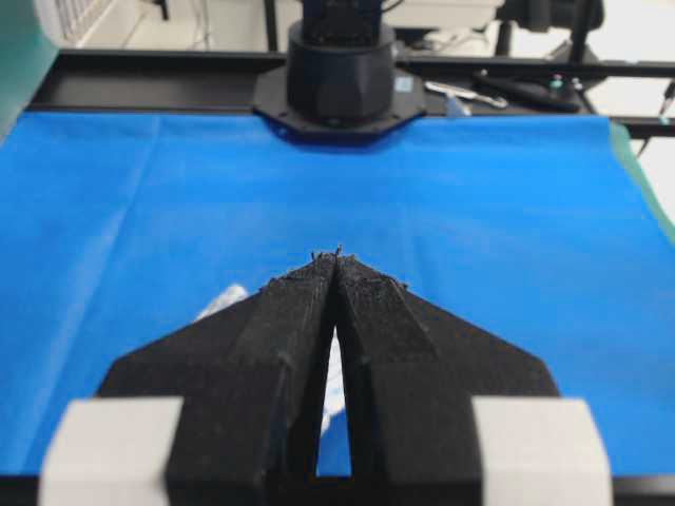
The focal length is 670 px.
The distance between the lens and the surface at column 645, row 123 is 0.787 m.
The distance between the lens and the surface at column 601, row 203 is 0.665 m.
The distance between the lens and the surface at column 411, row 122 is 0.787 m.
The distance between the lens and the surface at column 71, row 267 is 0.579 m.
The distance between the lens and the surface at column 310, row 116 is 0.774 m.
